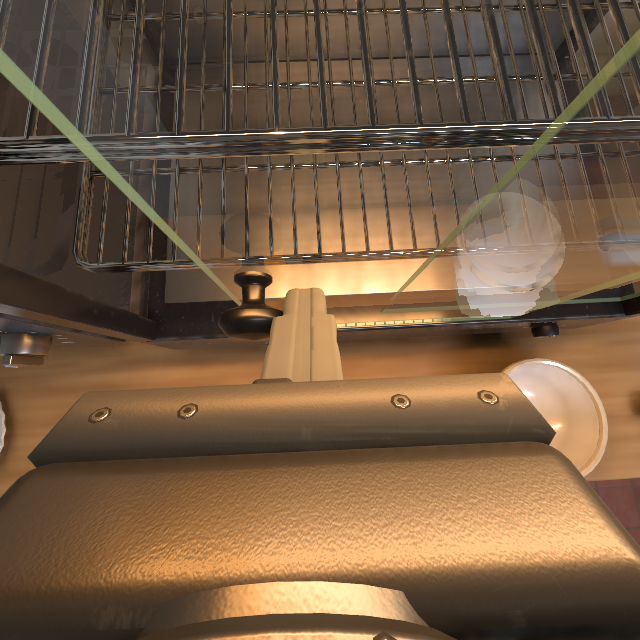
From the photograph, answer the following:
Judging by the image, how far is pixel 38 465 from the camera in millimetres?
63

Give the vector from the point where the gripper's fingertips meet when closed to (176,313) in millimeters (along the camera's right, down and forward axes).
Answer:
(-149, 1, 162)

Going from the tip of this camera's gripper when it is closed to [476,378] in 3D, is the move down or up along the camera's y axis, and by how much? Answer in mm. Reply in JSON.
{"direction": "down", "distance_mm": 24}

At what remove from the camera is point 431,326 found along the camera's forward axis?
1.082 ft

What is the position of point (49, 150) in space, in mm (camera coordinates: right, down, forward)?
(-99, -62, 109)

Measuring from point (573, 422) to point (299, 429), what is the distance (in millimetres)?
464

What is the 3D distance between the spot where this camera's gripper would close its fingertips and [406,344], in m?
0.295

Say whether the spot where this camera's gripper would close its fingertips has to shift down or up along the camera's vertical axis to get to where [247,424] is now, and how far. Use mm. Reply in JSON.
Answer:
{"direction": "down", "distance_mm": 32}

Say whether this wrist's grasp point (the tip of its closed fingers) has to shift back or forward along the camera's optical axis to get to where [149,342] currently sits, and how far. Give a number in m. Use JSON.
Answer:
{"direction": "forward", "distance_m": 0.162}

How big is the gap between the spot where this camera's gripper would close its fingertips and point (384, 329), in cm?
18.5

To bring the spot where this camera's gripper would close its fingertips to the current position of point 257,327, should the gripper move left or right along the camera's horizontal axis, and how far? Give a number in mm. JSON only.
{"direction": "left", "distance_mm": 21}

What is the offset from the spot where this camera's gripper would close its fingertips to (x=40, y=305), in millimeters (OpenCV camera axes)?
(-166, 0, 22)

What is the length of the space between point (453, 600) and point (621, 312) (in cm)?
43.7

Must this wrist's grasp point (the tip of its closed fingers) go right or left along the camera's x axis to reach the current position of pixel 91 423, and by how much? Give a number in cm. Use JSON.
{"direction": "left", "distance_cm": 4.5}

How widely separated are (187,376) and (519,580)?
42.6 cm

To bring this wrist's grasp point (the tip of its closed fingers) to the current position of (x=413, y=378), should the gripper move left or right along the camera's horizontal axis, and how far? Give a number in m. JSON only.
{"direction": "right", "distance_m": 0.032}

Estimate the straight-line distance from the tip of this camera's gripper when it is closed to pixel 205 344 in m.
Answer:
0.245

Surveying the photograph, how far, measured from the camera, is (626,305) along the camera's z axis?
33.1 cm

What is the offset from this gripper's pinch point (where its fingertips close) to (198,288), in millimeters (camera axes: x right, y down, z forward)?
(-126, -26, 164)

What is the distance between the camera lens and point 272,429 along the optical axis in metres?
0.065
